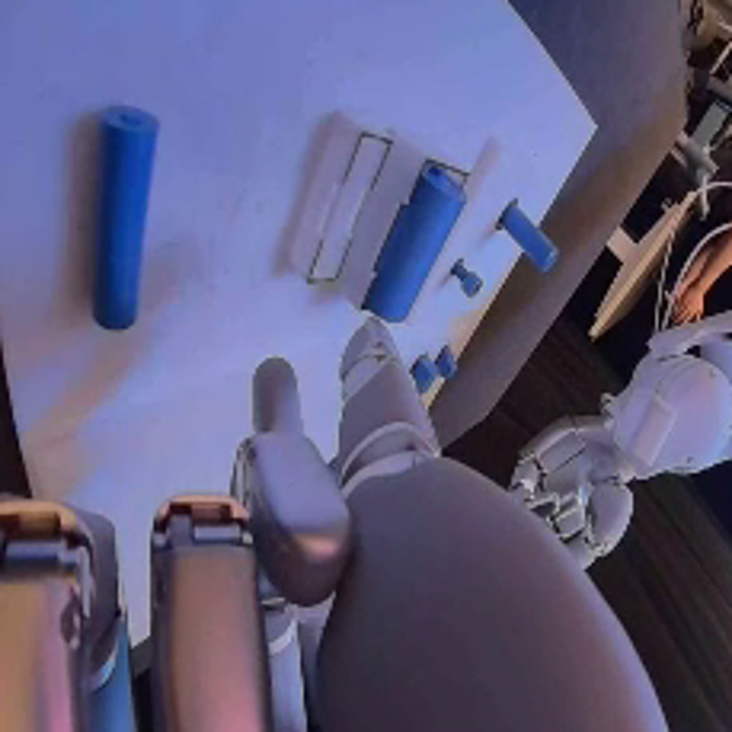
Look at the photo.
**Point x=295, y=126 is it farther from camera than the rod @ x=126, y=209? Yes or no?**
Yes

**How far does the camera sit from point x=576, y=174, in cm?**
37.2 cm

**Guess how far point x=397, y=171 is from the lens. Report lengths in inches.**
6.8 in

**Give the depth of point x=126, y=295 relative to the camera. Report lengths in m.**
0.114 m

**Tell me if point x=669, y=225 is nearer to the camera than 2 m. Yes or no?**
Yes

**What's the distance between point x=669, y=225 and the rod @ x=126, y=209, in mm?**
1834 mm

